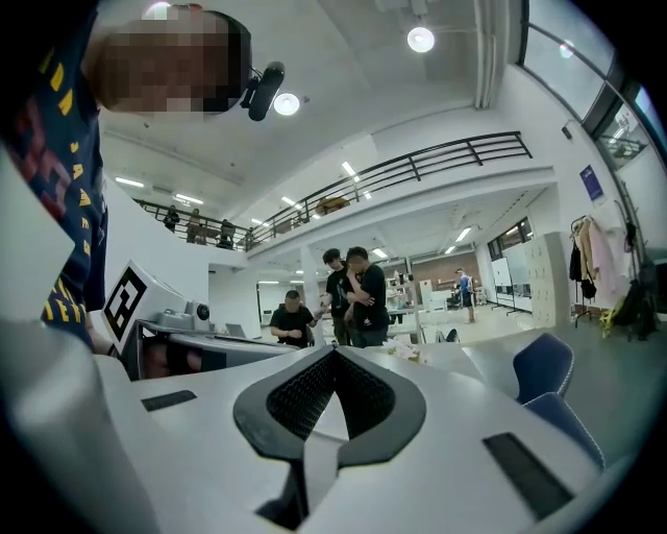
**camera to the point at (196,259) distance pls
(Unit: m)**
2.23 metres

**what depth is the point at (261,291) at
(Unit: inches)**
217 inches

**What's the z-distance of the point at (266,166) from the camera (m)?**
4.40 metres

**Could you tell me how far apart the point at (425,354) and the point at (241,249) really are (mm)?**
5665 millimetres

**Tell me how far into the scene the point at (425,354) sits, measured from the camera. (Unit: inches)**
30 inches

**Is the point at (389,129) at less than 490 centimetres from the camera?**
Yes

